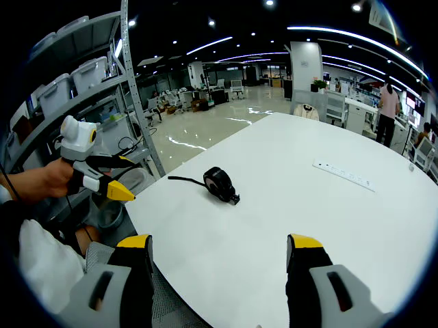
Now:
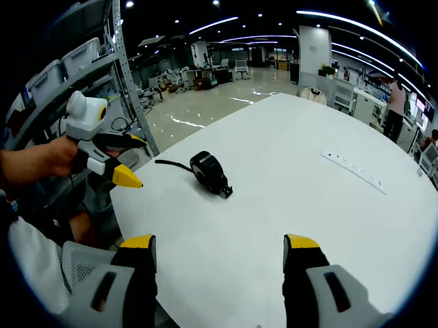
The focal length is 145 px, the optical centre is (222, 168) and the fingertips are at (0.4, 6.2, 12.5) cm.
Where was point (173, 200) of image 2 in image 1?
[189, 209]
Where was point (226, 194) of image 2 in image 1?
[235, 201]
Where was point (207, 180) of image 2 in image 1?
[218, 190]
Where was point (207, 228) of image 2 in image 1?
[217, 234]
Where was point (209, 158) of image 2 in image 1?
[220, 172]
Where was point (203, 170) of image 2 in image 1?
[216, 182]
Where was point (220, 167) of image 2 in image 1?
[229, 179]
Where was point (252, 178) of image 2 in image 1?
[255, 188]
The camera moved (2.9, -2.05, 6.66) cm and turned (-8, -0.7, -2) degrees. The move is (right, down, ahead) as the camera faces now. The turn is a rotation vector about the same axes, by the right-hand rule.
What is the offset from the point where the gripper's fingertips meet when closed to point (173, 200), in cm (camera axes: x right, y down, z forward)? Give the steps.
Same point in image 1: (189, 209)
Lens distortion: small
Without the rotation = (189, 209) rotated by (8, 0.7, 2) degrees = (191, 187)
Parallax in x = 191 - 173 = 18 px
Pixels from centre = 191 - 222 = -31 px
Depth = (focal length · move right - pixels from centre · move ahead) / parallax = (145 · 2.9 - (-31) · 6.66) / 18 = (420.5 - (-206.46)) / 18 = 626.96 / 18 = 34.8 cm
Right of the camera ≈ -12.4 cm
Down from the camera ≈ 8.2 cm
From the fingertips = (right, down, depth) - fingertips = (-12.4, 8.2, 34.8) - (0.4, 6.2, 12.5) = (-12.8, 2.0, 22.3) cm
If I closed now, would that point be between the fingertips? no
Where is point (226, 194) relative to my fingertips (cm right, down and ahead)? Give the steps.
Same point in image 1: (235, 201)
Lens distortion: too large to triangulate
Estimated depth ≈ 32.2 cm
Right of the camera = (x - centre x) · depth / focal length = (226 - 222) · 32.2 / 145 = 0.9 cm
Down from the camera = (y - centre y) · depth / focal length = (194 - 168) · 32.2 / 145 = 5.8 cm
From the fingertips = (right, down, depth) - fingertips = (0.9, 5.8, 32.2) - (0.4, 6.2, 12.5) = (0.5, -0.4, 19.7) cm
If I closed now, would that point be between the fingertips? no
